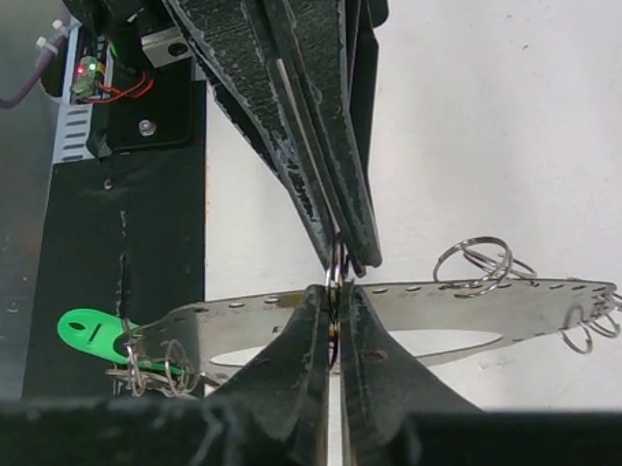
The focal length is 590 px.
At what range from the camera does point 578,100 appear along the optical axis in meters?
0.459

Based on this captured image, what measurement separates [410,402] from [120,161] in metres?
0.443

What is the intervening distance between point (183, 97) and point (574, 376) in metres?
0.365

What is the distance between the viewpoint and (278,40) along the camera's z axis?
130mm

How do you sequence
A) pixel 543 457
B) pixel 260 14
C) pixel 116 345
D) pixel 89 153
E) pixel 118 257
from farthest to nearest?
1. pixel 89 153
2. pixel 118 257
3. pixel 116 345
4. pixel 260 14
5. pixel 543 457

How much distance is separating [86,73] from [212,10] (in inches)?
17.21

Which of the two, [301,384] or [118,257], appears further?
[118,257]

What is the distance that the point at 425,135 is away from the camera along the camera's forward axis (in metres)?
0.461

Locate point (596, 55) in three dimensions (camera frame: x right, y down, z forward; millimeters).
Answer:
(238, -148, 475)

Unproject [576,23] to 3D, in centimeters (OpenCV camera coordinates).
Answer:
(22.7, -17.9, 48.9)

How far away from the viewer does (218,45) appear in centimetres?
13.1

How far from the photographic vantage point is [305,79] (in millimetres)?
132

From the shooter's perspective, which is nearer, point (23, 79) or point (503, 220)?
point (503, 220)

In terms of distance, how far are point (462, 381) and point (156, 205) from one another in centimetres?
26.1

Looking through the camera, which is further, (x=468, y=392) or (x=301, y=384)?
(x=468, y=392)

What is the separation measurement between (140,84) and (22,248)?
0.162 meters

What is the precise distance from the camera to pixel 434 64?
488mm

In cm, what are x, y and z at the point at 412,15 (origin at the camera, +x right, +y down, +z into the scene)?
(8.9, -19.0, 51.0)

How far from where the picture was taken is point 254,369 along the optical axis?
0.092 metres

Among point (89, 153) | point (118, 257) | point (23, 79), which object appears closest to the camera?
point (118, 257)

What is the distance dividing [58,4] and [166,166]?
0.217 metres

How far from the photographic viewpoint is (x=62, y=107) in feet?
1.676

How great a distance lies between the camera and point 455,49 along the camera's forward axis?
0.491 metres
